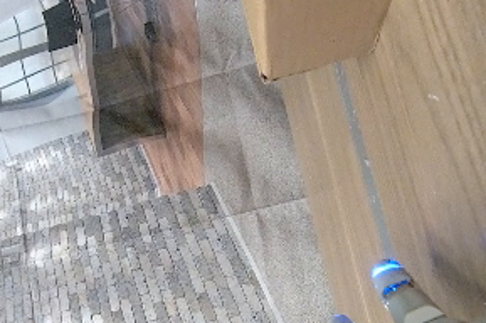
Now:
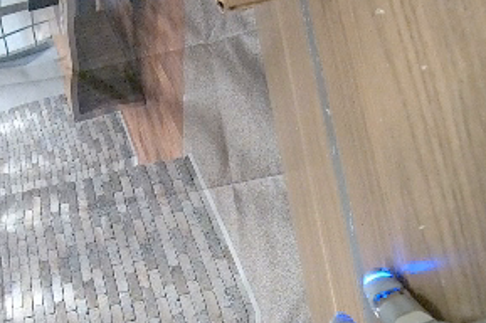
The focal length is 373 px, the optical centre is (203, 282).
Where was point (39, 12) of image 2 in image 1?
[58, 52]
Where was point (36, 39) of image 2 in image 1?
[57, 78]
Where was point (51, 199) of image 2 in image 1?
[77, 233]
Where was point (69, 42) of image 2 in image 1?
[89, 80]
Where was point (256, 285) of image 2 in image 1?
[284, 309]
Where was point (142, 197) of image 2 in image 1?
[166, 227]
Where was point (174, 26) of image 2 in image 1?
[190, 58]
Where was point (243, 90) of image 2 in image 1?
[261, 116]
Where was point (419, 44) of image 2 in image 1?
[483, 139]
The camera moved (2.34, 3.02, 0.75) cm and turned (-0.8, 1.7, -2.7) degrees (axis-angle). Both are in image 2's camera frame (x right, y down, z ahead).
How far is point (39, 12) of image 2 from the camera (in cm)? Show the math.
Same point in image 1: (58, 52)
Lens distortion: small, but non-square pixels can throw off triangulation
Depth by eye ≈ 64.1 cm
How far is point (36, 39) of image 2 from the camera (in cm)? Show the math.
Same point in image 1: (57, 78)
Lens distortion: small, but non-square pixels can throw off triangulation
Depth by eye ≈ 63.8 cm
